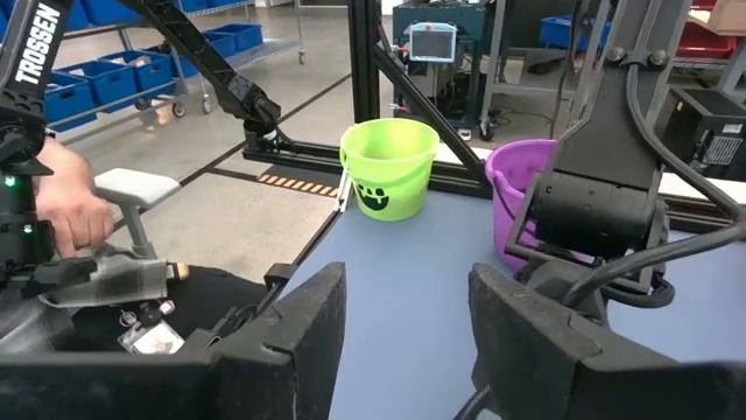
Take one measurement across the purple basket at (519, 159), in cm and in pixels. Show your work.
True size ≈ 15.0 cm
Edges: (496, 249), (523, 140)
Size in the image = √((523 − 496)² + (249 − 140)²) = 112 px
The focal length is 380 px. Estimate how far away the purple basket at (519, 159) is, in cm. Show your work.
Depth = focal length × true size / size in the image = 380 × 15.0 / 112 = 50.9 cm
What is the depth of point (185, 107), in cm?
345.8
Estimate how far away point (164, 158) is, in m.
2.695
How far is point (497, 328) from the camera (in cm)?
8.6
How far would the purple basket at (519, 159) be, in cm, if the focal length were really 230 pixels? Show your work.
Depth = focal length × true size / size in the image = 230 × 15.0 / 112 = 30.8 cm
